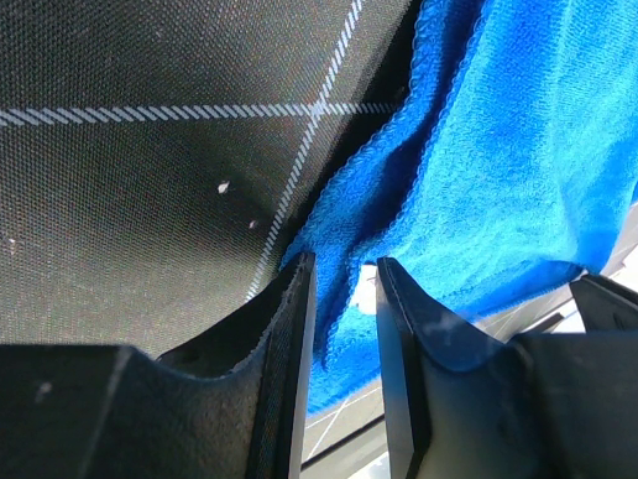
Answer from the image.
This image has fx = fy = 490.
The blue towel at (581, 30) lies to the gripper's right.
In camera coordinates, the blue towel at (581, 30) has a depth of 14.8cm.
